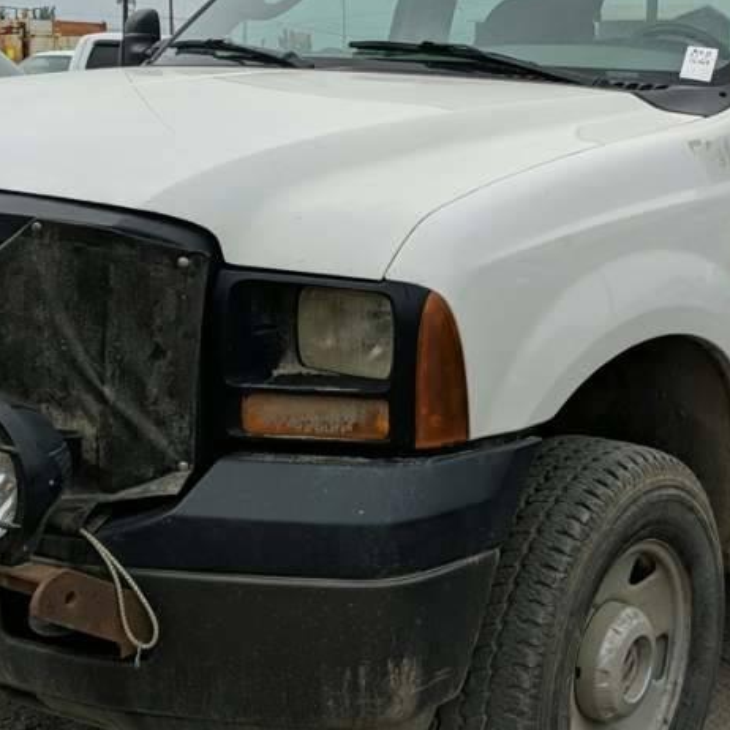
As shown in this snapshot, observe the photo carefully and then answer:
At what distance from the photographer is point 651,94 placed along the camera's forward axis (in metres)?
3.20

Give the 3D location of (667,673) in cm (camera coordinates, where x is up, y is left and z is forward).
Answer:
(-64, -63, 304)

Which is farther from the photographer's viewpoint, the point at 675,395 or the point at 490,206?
the point at 675,395

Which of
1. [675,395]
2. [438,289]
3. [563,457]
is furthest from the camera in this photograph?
[675,395]

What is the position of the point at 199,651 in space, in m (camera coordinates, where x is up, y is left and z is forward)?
(-0.45, 0.26, 2.36)

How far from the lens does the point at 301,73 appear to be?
3.49 metres

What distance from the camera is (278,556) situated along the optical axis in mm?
2293

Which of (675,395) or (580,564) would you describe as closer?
(580,564)

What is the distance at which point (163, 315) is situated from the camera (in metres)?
2.37

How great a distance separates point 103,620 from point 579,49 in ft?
6.15

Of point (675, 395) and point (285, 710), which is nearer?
point (285, 710)

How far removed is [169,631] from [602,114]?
1374mm

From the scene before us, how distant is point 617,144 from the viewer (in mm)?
2800

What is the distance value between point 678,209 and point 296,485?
104cm

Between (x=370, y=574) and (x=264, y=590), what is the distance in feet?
0.55

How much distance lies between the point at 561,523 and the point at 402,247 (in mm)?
614

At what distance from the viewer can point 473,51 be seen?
11.4 ft

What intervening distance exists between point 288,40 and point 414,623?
200 cm

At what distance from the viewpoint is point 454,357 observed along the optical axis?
2353 mm

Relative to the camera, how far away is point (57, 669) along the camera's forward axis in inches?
97.6

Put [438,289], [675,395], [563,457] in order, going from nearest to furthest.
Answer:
[438,289], [563,457], [675,395]

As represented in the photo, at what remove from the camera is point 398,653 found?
2334 mm

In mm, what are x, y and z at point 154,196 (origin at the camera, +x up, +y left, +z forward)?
(271, 338, 2393)
